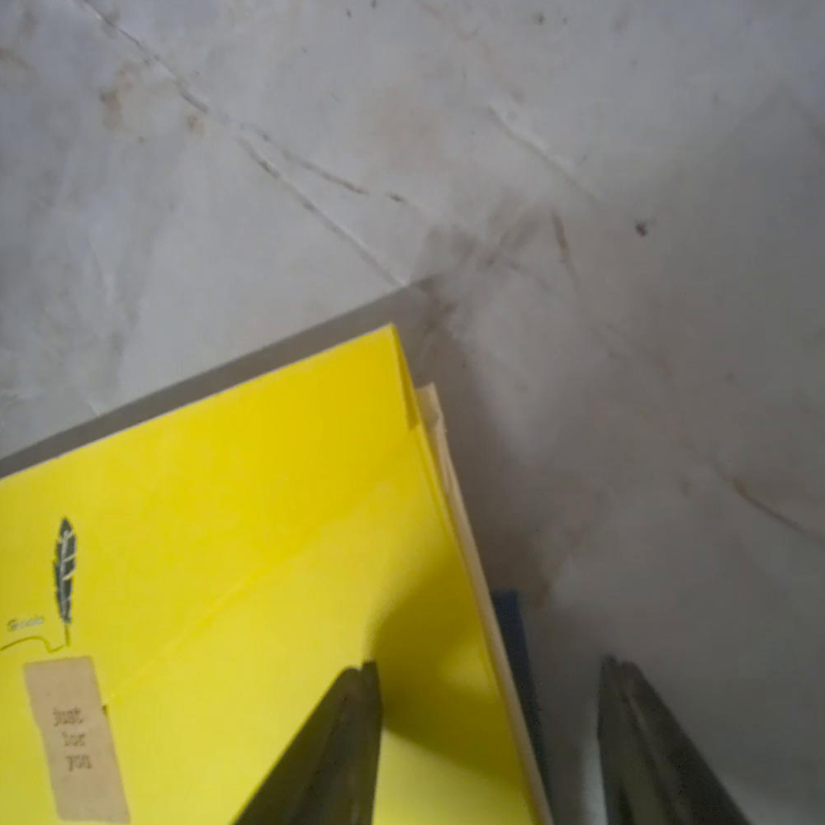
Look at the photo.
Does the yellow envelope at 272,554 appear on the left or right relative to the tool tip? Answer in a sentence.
Relative to my fingers, the yellow envelope at 272,554 is on my left.
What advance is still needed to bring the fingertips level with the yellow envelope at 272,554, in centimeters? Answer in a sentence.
The axial distance from the jaws to the yellow envelope at 272,554 is 1.5 cm.
